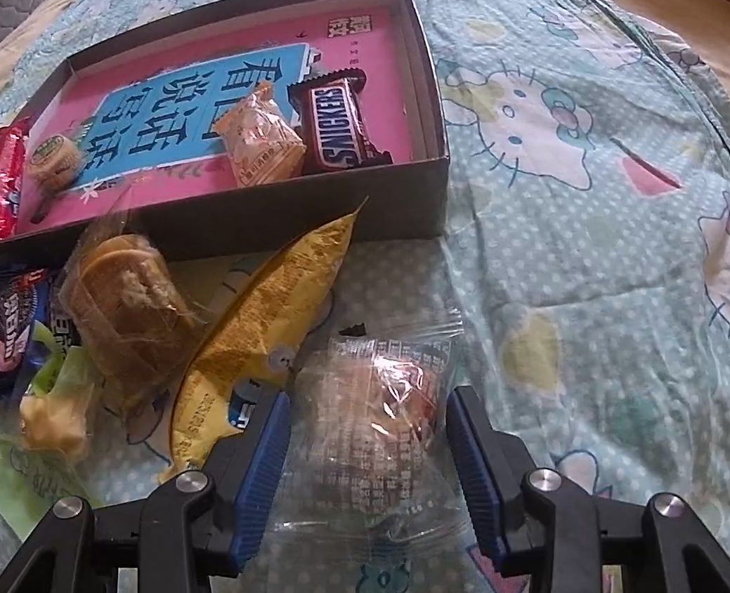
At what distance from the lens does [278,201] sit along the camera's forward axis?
148 millimetres

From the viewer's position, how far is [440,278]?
0.155 m

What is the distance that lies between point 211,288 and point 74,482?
3.84 inches

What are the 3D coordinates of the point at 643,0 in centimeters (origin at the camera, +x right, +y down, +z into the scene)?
(27.2, -28.9, 28.0)

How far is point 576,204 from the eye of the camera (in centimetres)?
16.5

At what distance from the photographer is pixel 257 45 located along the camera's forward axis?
0.866 ft

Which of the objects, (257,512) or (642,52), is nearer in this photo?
(257,512)

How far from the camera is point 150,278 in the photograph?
137mm

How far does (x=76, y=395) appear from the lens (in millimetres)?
131

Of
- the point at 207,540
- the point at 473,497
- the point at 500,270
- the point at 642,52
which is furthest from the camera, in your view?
the point at 642,52

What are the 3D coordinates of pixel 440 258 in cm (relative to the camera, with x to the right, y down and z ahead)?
(2.8, -1.4, 16.0)

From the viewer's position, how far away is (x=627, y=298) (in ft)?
0.459

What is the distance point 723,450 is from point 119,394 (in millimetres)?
224

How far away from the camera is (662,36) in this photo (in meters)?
0.232

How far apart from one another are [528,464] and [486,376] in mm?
49

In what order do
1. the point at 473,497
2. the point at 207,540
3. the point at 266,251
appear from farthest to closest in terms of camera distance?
the point at 266,251 > the point at 473,497 > the point at 207,540

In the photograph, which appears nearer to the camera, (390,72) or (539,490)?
(539,490)

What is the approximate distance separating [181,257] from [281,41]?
186mm

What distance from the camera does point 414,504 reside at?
10.5cm

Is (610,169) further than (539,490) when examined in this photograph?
Yes

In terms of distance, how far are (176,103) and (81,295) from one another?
0.536ft

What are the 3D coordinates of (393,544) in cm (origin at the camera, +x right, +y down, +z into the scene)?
(0.8, 7.1, 10.9)

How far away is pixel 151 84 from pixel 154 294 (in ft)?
0.704
